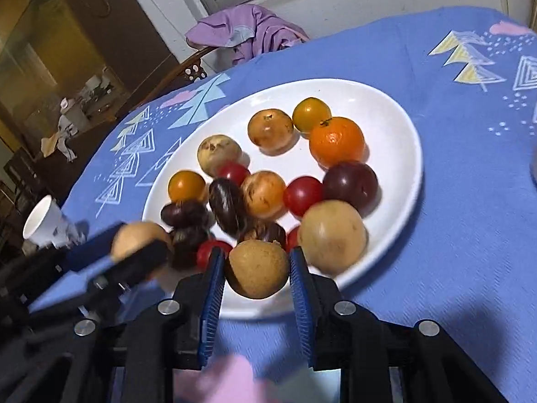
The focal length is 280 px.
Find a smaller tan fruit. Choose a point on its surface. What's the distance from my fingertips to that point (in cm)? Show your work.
Where the fingertips would meet: at (260, 261), depth ≈ 12.9 cm
Smaller tan fruit: at (256, 268), depth ≈ 11.1 cm
Ahead = object depth - fingertip depth = 11.1 - 12.9 = -1.8 cm
Right of the fingertips ≈ -0.2 cm
Down from the fingertips ≈ -0.2 cm
Total distance = √(ahead² + right² + down²) = √((-1.8)² + (-0.2)² + (-0.2)²) = 1.8 cm
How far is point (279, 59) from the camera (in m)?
0.438
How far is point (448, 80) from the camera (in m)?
0.248
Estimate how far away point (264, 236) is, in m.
0.185
